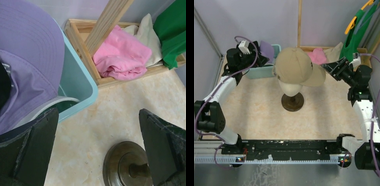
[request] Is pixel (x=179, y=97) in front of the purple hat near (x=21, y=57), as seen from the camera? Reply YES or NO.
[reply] NO
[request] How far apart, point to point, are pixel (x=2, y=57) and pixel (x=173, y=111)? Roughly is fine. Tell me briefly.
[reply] Estimated: 62 centimetres.
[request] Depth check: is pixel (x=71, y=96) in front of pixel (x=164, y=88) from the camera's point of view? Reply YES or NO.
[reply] YES
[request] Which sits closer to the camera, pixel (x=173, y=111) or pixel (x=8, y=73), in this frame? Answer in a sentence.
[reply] The closer one is pixel (x=8, y=73).
